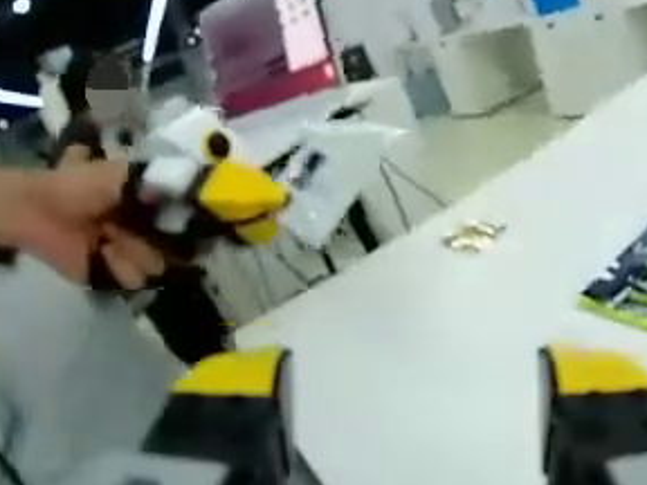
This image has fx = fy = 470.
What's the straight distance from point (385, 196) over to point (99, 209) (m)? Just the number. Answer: 1.983
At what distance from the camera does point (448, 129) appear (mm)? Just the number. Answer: 3544
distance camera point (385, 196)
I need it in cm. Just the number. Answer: 222.1
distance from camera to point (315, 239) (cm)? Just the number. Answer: 22.2
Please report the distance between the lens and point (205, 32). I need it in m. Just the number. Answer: 0.823
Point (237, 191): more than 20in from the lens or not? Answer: Nope
